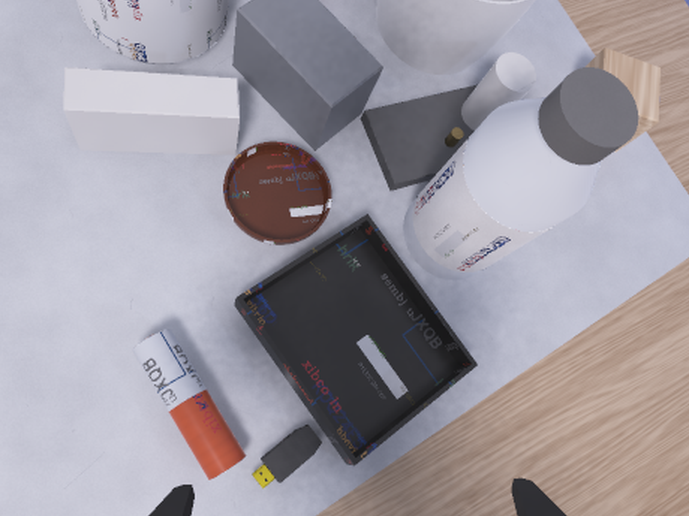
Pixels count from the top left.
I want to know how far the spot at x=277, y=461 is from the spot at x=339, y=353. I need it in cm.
5.8 cm
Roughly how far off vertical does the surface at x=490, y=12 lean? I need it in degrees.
1°
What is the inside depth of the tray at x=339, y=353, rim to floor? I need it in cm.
1.3 cm
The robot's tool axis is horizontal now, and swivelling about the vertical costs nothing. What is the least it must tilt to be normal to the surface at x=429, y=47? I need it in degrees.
7°
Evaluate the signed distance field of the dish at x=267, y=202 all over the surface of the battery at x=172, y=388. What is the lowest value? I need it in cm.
5.8 cm
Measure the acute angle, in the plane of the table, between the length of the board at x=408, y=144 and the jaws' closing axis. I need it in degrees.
20°
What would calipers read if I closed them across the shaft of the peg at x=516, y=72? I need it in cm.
2.2 cm
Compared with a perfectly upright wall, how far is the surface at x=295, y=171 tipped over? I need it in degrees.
89°
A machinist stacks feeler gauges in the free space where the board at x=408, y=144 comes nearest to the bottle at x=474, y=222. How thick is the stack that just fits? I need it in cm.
0.5 cm
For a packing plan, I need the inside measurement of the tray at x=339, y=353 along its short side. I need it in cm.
7.3 cm
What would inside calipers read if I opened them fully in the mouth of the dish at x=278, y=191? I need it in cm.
5.0 cm
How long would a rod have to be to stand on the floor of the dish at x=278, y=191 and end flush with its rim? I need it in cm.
0.7 cm
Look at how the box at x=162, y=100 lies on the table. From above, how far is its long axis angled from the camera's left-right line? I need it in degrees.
5°
